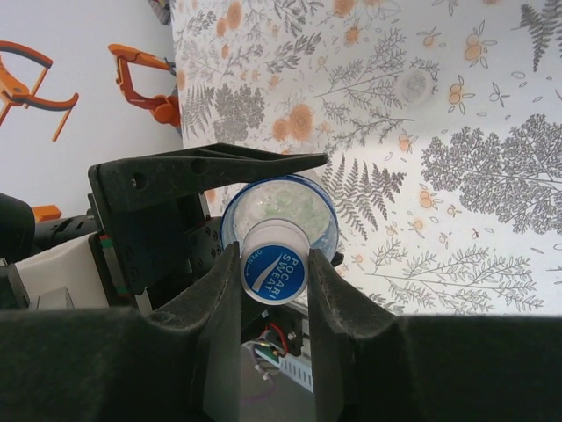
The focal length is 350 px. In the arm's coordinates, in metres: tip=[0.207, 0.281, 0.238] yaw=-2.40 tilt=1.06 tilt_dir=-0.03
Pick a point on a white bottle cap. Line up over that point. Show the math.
White bottle cap: at (274, 267)
Going straight down, the gripper lands at: (494, 197)
Gap right in the picture: about 0.009 m, after correcting for the viewing angle (in raw pixels, the point is left of the landing spot)
Gap up in the picture: about -0.001 m
Picture right, in the arm's axes = (cos(yaw), sin(yaw)) = (cos(-2.40), sin(-2.40)) = (-0.737, -0.675)
Picture up, in the arm's axes = (-sin(yaw), cos(yaw)) = (0.675, -0.737)
Move = gap right * picture right + gap up * picture up = 0.009 * (-0.737, -0.675) + (-0.001) * (0.675, -0.737) = (-0.007, -0.005) m
Target = tip + move = (0.207, 0.281) + (-0.007, -0.005) = (0.200, 0.276) m
Distance to move = sqrt((-0.007)^2 + (-0.005)^2) = 0.009 m
Lined up before moving (within 0.02 m)? 0.009 < 0.02, so yes
